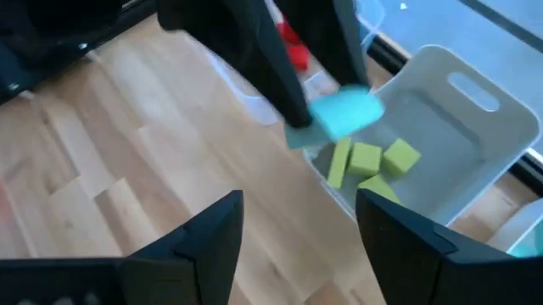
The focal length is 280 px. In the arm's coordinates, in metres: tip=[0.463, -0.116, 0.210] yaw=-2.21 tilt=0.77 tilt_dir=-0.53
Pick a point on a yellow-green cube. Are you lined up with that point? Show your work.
Yellow-green cube: pixel (400, 156)
Where the gripper would land if lowered vertically: (306, 246)
Gap right in the picture ≈ 0.108 m
Gap up in the picture ≈ 0.091 m
Picture right, in the arm's axes = (cos(yaw), sin(yaw)) = (cos(-2.21), sin(-2.21)) = (-0.597, -0.803)
Picture up, in the arm's axes = (-sin(yaw), cos(yaw)) = (0.803, -0.597)
Move = gap right × picture right + gap up × picture up = 0.108 × (-0.597, -0.803) + 0.091 × (0.803, -0.597) = (0.009, -0.141) m
Goal = tip + move = (0.463, -0.116) + (0.009, -0.141) = (0.472, -0.257) m
Length of the move = √(0.009² + (-0.141)²) = 0.141 m
Lined up (within 0.02 m)? 0.141 ≥ 0.02, so no
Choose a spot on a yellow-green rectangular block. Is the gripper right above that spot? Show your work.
Yellow-green rectangular block: pixel (338, 164)
Where the gripper would land if lowered vertically: (306, 246)
Gap right in the picture ≈ 0.039 m
Gap up in the picture ≈ 0.082 m
Picture right, in the arm's axes = (cos(yaw), sin(yaw)) = (cos(-2.21), sin(-2.21)) = (-0.597, -0.803)
Picture up, in the arm's axes = (-sin(yaw), cos(yaw)) = (0.803, -0.597)
Move = gap right × picture right + gap up × picture up = 0.039 × (-0.597, -0.803) + 0.082 × (0.803, -0.597) = (0.043, -0.080) m
Goal = tip + move = (0.463, -0.116) + (0.043, -0.080) = (0.506, -0.196) m
Length of the move = √(0.043² + (-0.080)²) = 0.091 m
Lined up (within 0.02 m)? 0.091 ≥ 0.02, so no
